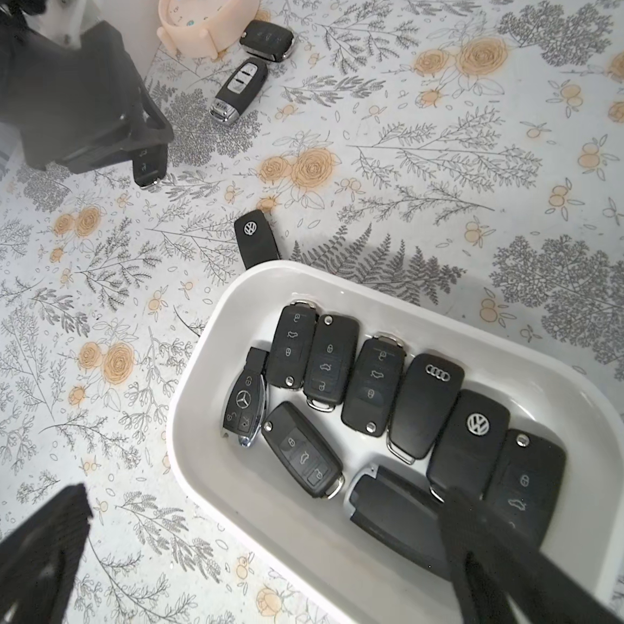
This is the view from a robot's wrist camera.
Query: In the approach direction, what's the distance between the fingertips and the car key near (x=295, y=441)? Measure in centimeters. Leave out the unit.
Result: 13.5
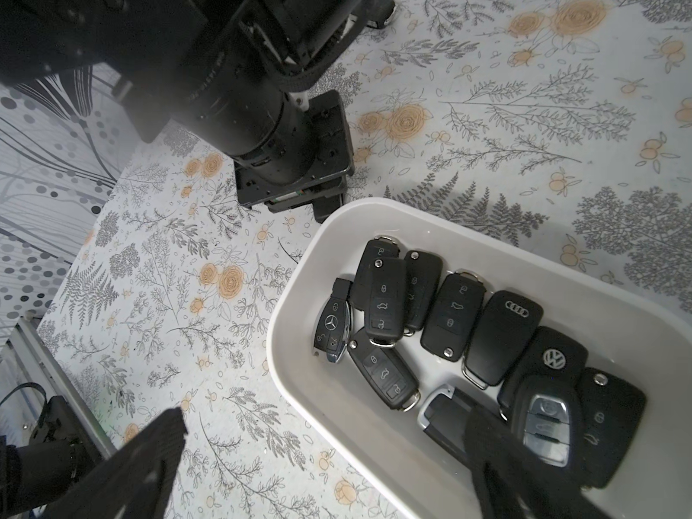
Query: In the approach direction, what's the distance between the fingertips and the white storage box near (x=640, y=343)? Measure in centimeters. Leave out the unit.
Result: 7.4
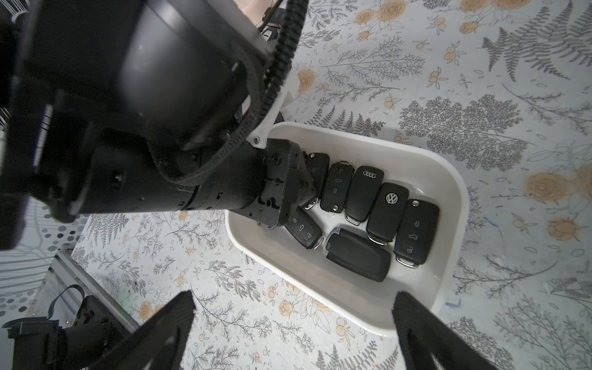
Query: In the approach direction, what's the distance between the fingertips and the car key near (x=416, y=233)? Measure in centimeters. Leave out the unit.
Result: 11.7
